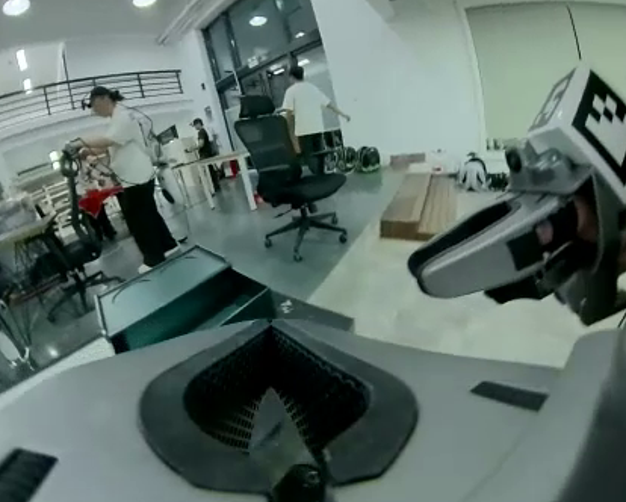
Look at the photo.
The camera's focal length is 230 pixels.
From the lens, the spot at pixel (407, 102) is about 3.12 meters away.
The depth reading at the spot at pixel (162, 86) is 4.30 meters.
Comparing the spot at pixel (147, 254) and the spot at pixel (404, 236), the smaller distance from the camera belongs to the spot at pixel (147, 254).
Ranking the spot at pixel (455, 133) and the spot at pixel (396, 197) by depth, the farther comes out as the spot at pixel (455, 133).
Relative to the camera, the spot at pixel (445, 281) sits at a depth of 0.14 meters.
